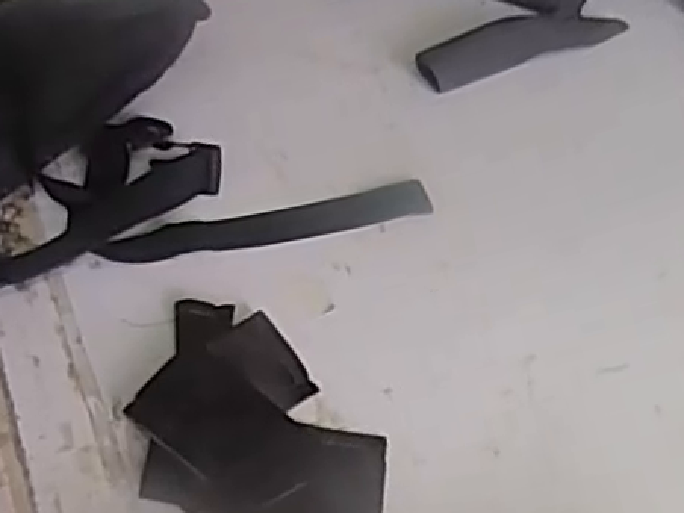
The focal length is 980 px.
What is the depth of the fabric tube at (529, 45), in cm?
64.2
